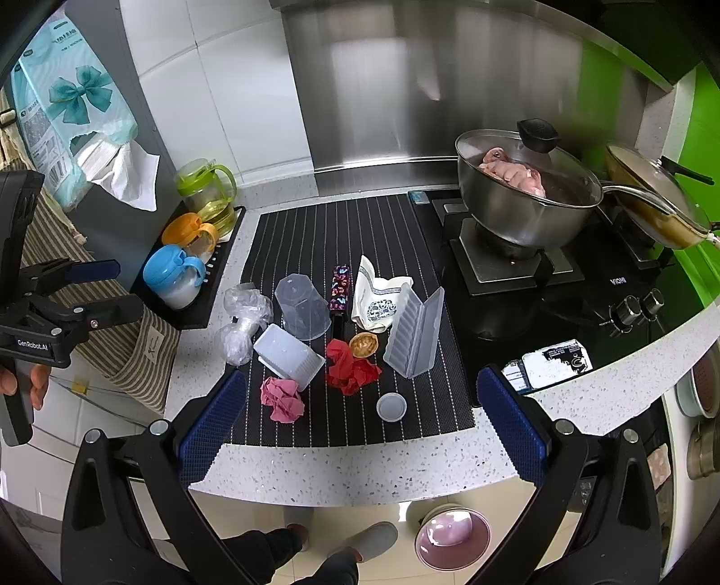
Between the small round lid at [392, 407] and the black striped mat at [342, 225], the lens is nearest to the small round lid.
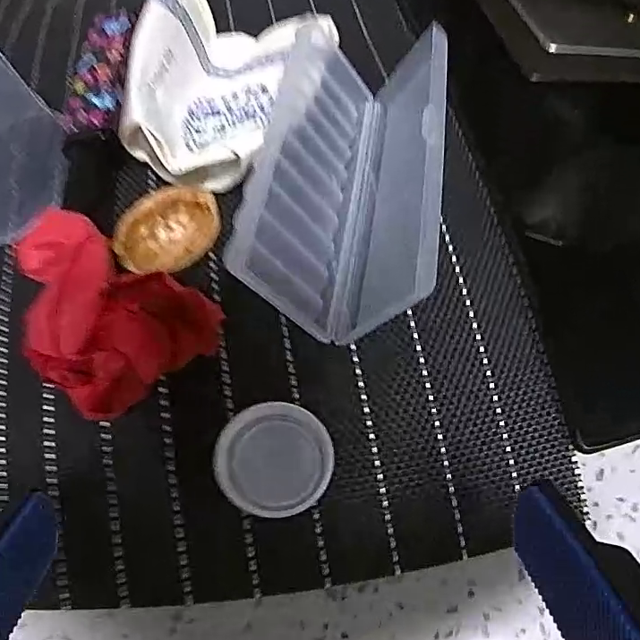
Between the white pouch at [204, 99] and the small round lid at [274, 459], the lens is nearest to the small round lid.
